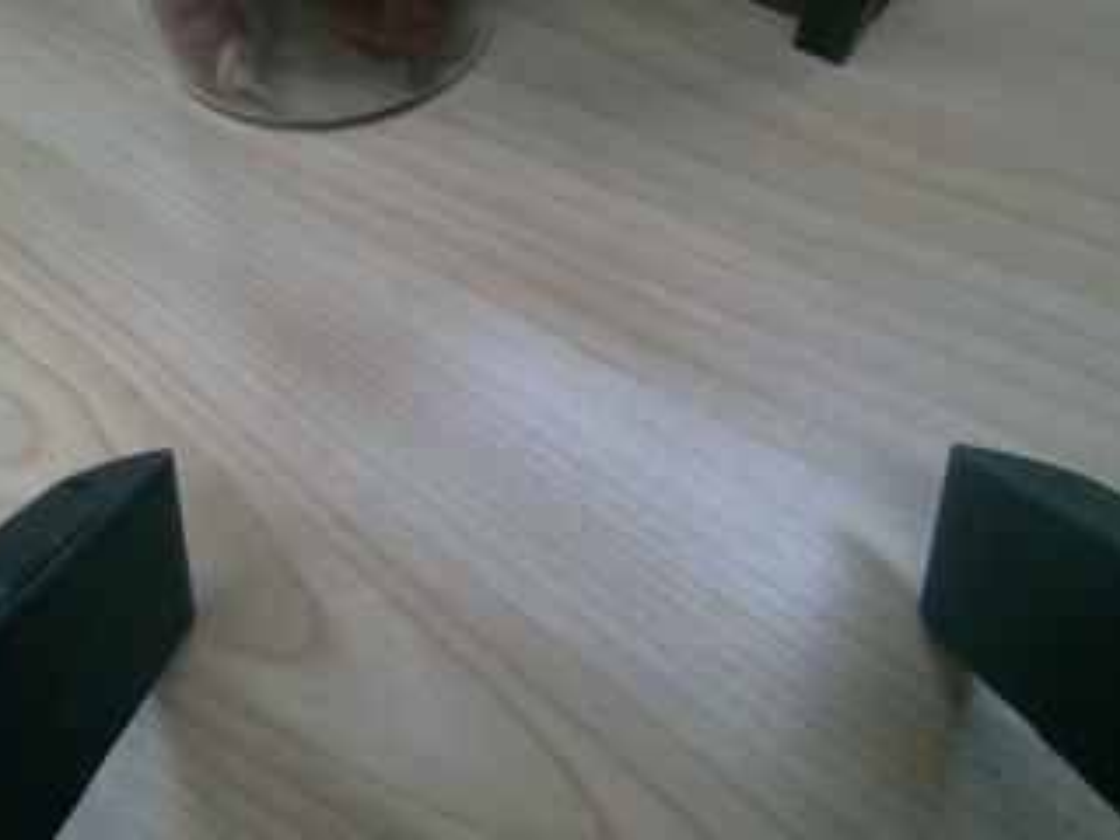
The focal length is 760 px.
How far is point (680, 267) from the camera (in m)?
0.121
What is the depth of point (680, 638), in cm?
9.4
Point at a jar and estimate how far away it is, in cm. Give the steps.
Position in the image: (288, 61)
Edges: (173, 63), (470, 63)
Apparent size = 470 - 173 = 297 px
Physical size ≈ 5.2 cm
Depth = focal length · physical size / apparent size = 760 · 5.2 / 297 = 13.3 cm
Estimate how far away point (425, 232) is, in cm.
12.4
